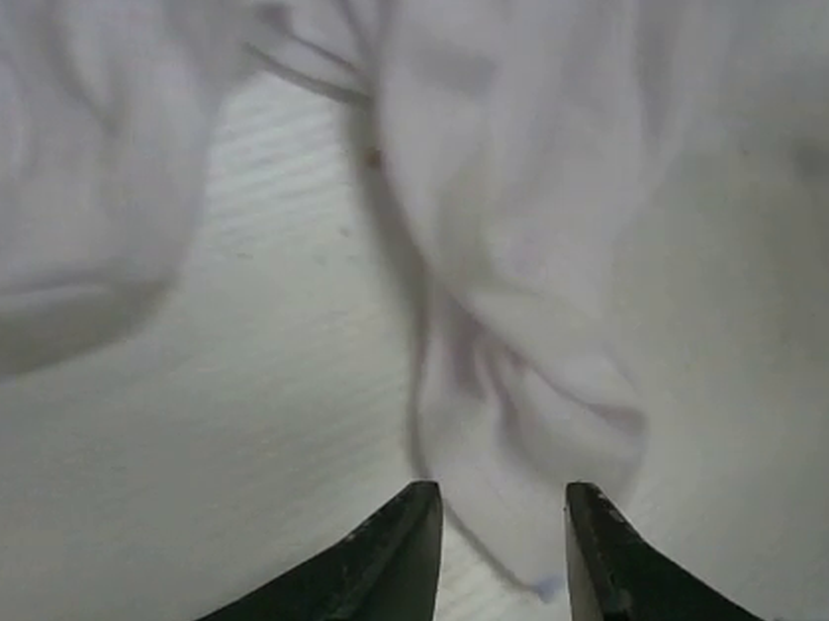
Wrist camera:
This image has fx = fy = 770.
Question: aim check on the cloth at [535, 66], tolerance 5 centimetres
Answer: yes

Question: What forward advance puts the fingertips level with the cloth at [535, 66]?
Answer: roughly 128 millimetres

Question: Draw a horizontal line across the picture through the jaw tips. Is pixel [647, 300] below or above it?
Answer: above

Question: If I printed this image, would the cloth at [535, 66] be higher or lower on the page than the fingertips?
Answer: higher

